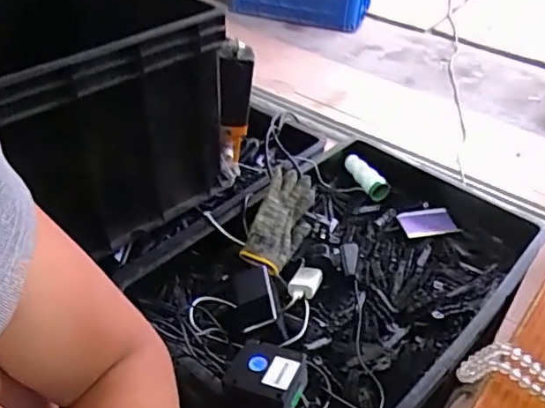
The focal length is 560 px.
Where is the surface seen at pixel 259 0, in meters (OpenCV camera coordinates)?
(-0.056, -0.902, 2.482)

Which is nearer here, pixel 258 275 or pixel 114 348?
pixel 114 348

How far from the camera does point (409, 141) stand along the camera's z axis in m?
1.700

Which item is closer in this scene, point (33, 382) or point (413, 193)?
point (33, 382)

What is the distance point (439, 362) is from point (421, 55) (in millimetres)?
1708

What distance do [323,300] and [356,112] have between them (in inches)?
41.19

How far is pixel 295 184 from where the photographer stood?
0.950 metres

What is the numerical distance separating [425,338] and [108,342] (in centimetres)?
58.8

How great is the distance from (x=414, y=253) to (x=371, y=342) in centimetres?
20.6

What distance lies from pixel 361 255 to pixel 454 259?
15.5 centimetres

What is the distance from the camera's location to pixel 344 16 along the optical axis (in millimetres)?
2314

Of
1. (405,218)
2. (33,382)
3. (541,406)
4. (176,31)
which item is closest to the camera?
(33,382)

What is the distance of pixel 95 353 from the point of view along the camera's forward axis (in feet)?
0.974

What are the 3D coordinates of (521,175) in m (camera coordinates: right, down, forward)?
(0.752, -0.085, 1.669)

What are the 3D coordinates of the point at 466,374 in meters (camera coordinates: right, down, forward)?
(0.135, 0.119, 0.383)

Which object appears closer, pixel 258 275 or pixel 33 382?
pixel 33 382

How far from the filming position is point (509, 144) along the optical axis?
5.590 ft

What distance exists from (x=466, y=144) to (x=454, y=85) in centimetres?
32.5

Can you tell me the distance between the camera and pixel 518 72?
207.5 centimetres

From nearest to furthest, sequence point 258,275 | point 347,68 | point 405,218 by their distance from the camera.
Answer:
point 258,275
point 405,218
point 347,68

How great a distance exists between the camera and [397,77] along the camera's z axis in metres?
2.067

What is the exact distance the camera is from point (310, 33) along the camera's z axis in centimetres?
243.8

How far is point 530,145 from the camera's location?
166.7 centimetres
